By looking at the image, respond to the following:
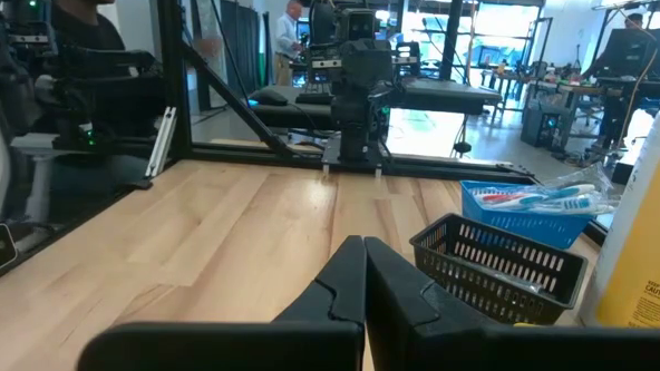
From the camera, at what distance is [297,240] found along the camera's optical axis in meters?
0.478

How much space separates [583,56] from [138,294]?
4.910 metres

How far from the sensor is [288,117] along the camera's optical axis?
106.1 centimetres

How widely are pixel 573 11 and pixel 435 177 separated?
440.0 centimetres

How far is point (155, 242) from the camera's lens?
450 millimetres

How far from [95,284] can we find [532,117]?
4523 mm

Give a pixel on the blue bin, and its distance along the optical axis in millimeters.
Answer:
[533,212], 471 millimeters

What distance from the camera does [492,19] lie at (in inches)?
163.43

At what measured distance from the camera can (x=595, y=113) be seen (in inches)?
152.45

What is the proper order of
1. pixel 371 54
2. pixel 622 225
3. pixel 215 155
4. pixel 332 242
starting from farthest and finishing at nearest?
1. pixel 215 155
2. pixel 371 54
3. pixel 332 242
4. pixel 622 225

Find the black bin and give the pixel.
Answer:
(501, 269)

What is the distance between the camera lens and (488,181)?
29.33 inches

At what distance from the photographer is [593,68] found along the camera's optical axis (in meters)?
3.603

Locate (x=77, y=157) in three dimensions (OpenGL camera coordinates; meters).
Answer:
(-0.533, 0.059, -0.766)

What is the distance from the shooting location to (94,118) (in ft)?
2.545

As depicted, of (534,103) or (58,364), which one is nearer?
(58,364)

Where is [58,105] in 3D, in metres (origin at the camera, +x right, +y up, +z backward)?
(-0.532, 0.157, -0.712)

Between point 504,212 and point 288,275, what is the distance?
29.1cm

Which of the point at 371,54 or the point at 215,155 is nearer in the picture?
the point at 371,54
